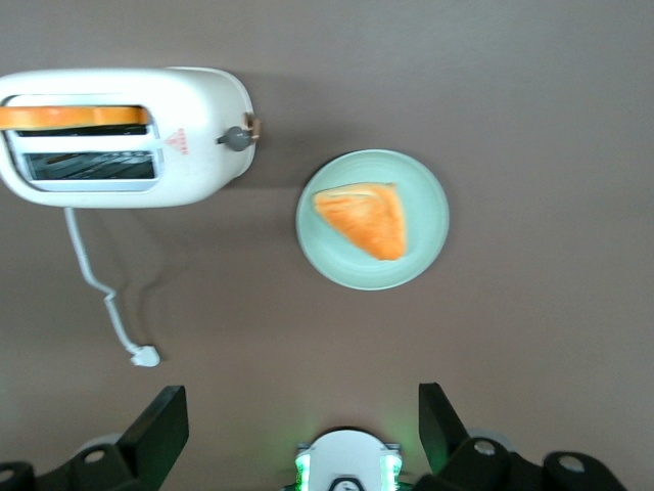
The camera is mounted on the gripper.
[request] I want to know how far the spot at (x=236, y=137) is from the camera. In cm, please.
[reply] About 38.0 cm
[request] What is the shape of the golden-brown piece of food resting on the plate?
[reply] Roughly triangular
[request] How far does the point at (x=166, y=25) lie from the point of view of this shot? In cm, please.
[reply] About 46.8 cm
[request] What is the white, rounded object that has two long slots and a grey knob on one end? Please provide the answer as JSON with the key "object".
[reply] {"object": "toaster"}
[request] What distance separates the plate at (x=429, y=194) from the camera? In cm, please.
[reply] About 52.3 cm
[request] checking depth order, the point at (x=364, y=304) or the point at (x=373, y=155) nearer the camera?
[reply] The point at (x=373, y=155)
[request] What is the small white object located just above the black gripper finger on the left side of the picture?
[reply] It is a plug at the end of a white cord.
